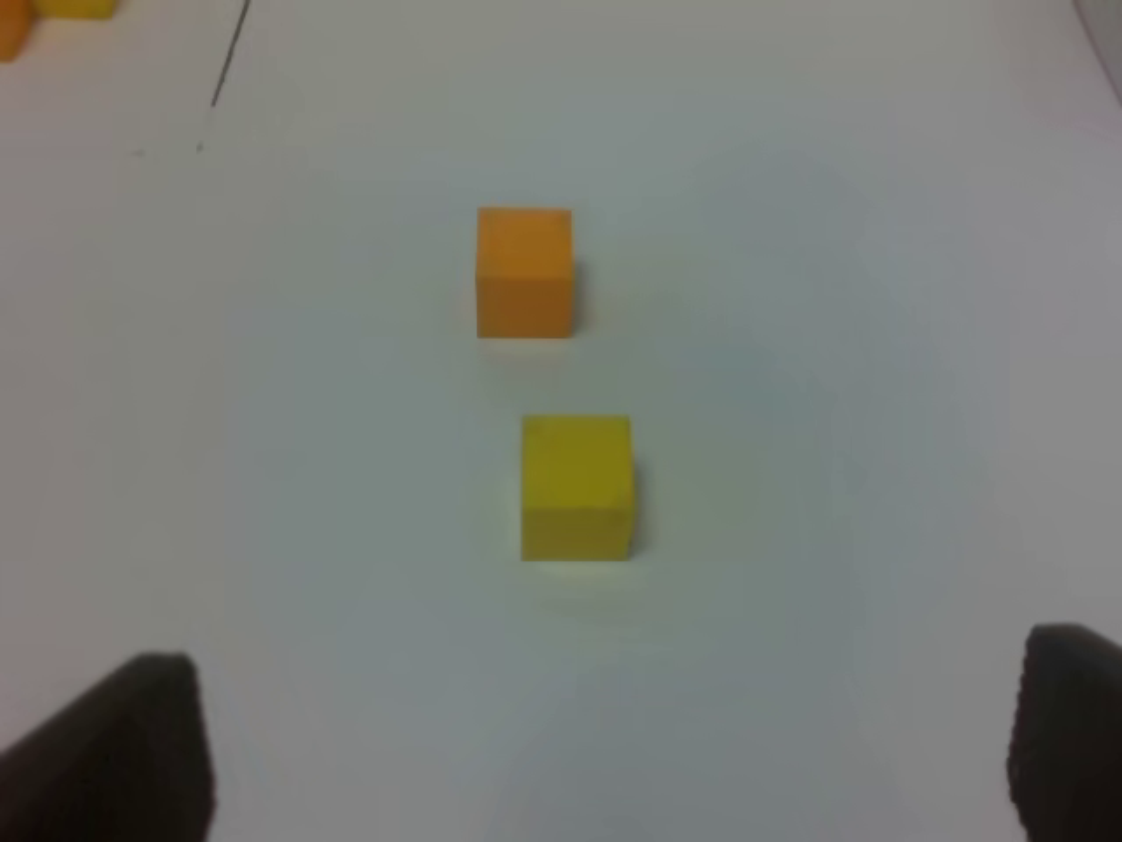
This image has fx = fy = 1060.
true width of the orange block at (523, 258) (centimeters):
4
far object the orange block at (523, 258) vs the yellow cube at (579, 474):
orange block
gripper opening for the yellow cube at (579, 474) (centimeters):
4
